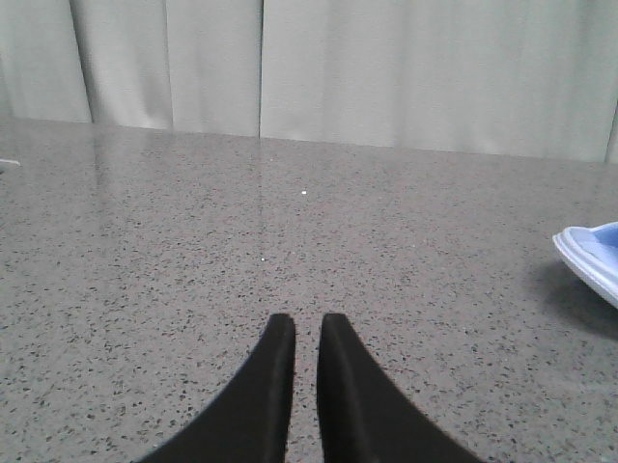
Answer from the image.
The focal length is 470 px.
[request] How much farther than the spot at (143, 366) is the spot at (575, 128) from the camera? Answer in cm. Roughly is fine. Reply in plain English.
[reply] Close to 35 cm.
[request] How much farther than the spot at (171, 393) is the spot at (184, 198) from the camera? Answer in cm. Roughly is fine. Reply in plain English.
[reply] Close to 21 cm.
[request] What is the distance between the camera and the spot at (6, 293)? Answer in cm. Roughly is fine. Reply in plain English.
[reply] The depth is 28 cm.
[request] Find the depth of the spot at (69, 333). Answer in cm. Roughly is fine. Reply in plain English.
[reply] It's roughly 25 cm from the lens.
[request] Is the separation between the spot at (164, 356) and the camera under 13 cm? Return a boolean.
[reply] False
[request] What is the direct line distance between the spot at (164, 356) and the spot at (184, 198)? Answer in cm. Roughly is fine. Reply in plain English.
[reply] Somewhere around 21 cm.
